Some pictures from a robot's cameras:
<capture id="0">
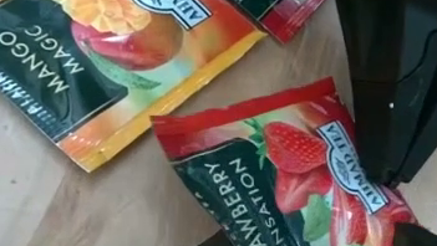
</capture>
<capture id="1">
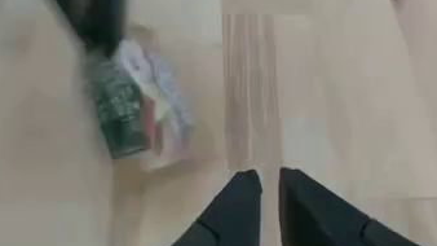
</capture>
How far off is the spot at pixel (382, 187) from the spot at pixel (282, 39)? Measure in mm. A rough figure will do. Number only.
85
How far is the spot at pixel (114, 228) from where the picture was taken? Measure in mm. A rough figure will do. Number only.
164
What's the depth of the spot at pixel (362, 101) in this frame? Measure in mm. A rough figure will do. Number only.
194
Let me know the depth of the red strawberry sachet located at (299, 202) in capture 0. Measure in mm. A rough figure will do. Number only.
106
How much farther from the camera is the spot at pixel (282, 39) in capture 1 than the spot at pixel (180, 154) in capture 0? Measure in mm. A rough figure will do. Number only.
105
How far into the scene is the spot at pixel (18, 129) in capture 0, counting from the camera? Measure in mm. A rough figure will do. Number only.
111
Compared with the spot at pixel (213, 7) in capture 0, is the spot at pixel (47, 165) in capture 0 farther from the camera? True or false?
false
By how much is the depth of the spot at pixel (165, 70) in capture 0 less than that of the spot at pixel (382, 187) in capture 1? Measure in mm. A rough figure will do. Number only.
47
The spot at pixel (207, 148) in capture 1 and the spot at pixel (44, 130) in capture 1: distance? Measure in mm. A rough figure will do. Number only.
71
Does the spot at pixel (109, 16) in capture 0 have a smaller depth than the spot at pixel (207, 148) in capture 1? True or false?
true
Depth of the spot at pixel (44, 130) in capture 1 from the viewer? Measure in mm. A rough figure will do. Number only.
182
